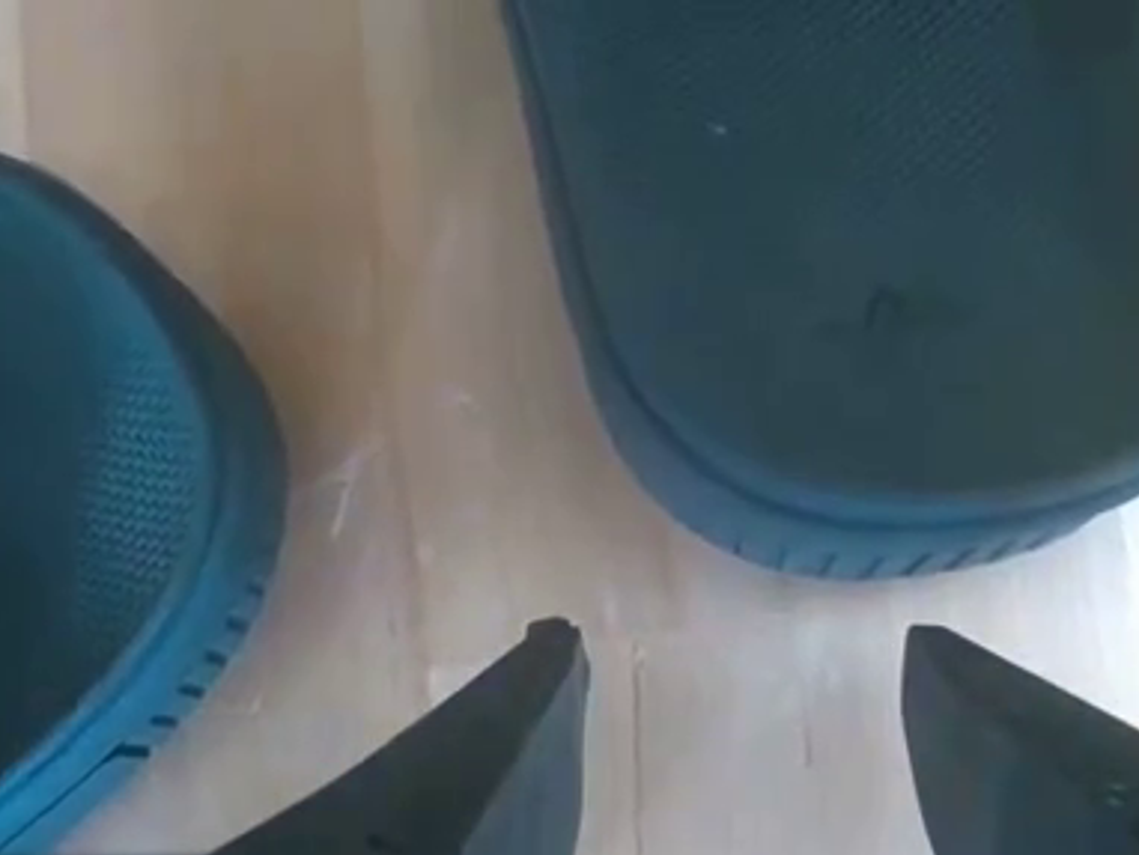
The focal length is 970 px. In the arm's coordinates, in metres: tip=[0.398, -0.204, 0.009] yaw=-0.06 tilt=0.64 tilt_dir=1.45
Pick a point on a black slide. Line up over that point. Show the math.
Black slide: pixel (875, 251)
Spot straight below the gripper: (720, 715)
Error right in the image ≈ 0.016 m
Error up in the image ≈ 0.051 m
Image right, in the arm's axes = (cos(yaw), sin(yaw)) = (cos(-0.06), sin(-0.06)) = (0.998, -0.060)
Image up, in the arm's axes = (-sin(yaw), cos(yaw)) = (0.060, 0.998)
Move = error right * image right + error up * image up = 0.016 * (0.998, -0.060) + 0.051 * (0.060, 0.998) = (0.019, 0.050) m
Target = tip + move = (0.398, -0.204) + (0.019, 0.050) = (0.417, -0.154) m
Length of the move = sqrt(0.019^2 + 0.050^2) = 0.053 m
Lined up to begin with (within 0.02 m)? 0.053 >= 0.02, so no
